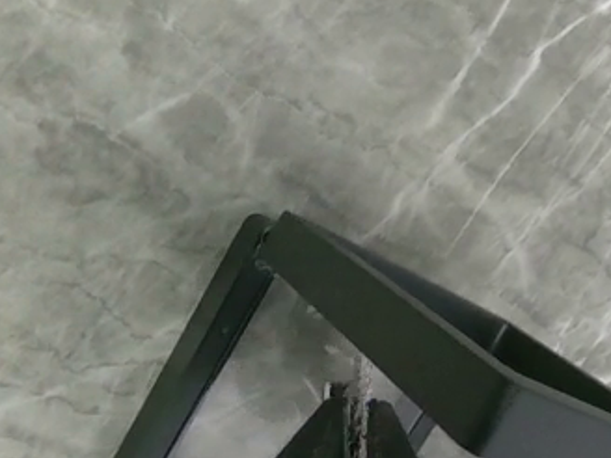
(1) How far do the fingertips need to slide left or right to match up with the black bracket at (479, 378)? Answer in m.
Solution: Around 0.018 metres right.
